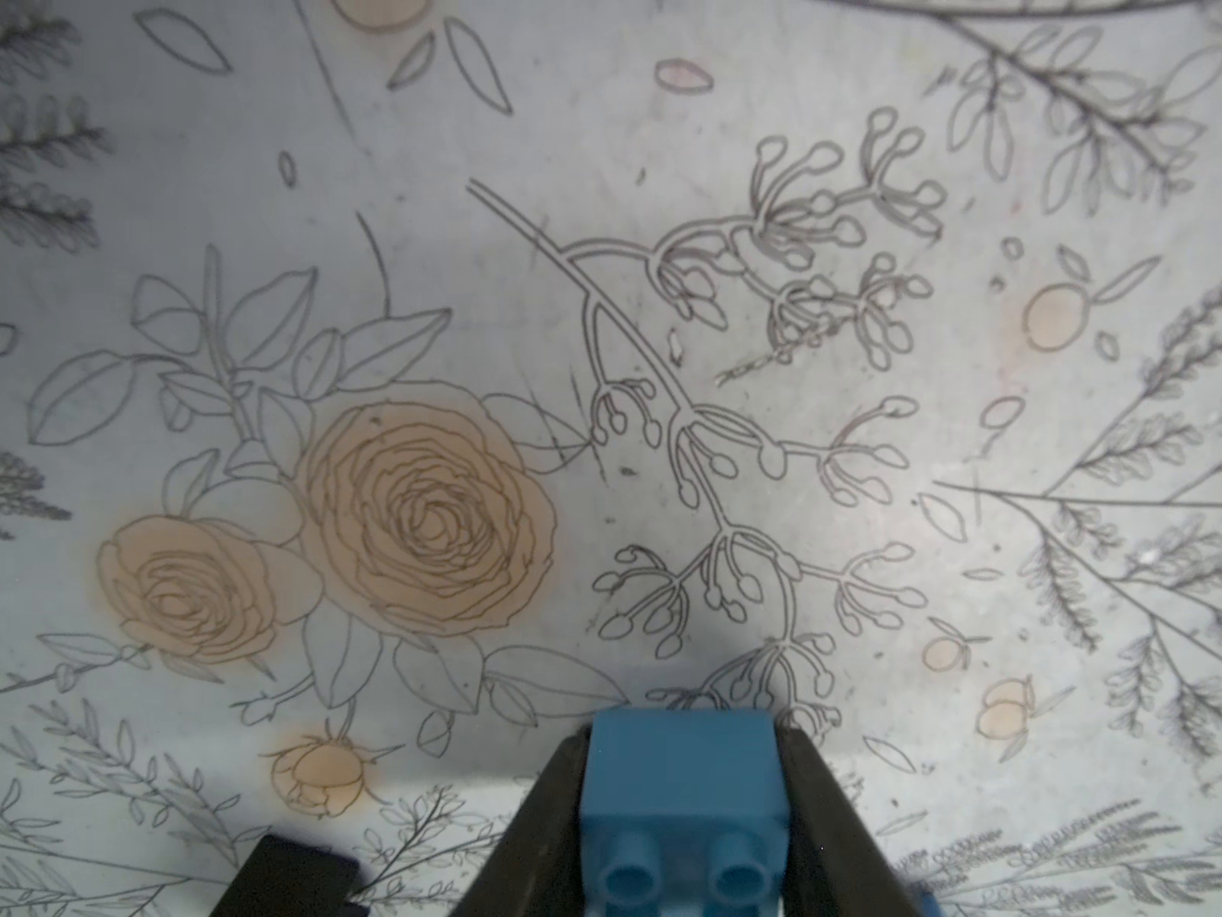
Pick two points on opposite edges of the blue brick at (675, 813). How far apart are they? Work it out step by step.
True span: about 3.1 cm
Opposite edges: (580, 813), (789, 813)
Apparent span = 789 - 580 = 209 px
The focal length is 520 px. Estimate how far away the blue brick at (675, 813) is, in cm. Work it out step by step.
Depth = focal length * true span / apparent span = 520 * 3.1 / 209 = 7.7 cm
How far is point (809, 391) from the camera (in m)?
0.075
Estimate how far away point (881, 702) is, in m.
0.095
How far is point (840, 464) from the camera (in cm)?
7.9
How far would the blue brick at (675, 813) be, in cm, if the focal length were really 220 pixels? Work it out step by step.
Depth = focal length * true span / apparent span = 220 * 3.1 / 209 = 3.3 cm
